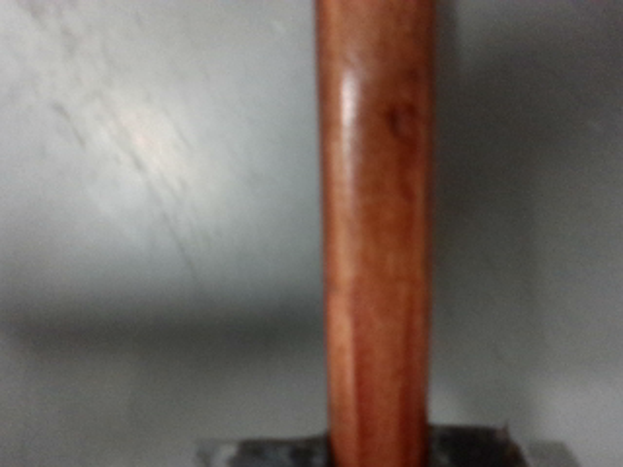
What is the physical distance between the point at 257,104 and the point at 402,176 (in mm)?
22

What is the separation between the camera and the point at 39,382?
0.283 feet

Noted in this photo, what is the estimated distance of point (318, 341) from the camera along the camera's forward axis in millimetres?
88

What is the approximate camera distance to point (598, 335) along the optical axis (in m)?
0.090

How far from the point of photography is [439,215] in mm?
84

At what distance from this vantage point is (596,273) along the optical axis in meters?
0.087

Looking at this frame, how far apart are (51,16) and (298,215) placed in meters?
0.040

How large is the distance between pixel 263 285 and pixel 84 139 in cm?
3.1

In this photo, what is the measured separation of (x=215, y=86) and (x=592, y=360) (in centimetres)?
6.8

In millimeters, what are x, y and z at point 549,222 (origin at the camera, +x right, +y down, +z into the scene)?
(32, -1, 85)

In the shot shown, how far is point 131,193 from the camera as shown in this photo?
0.264 ft

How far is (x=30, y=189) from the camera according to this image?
0.079 metres

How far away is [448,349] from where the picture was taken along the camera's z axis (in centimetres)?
8.9

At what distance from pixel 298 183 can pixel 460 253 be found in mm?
25

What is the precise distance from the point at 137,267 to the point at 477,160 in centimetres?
4.9

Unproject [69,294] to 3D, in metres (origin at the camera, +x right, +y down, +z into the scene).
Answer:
(-0.035, 0.009, 0.083)

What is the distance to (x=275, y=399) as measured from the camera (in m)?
0.090

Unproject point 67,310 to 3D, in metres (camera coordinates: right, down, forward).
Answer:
(-0.036, 0.011, 0.084)
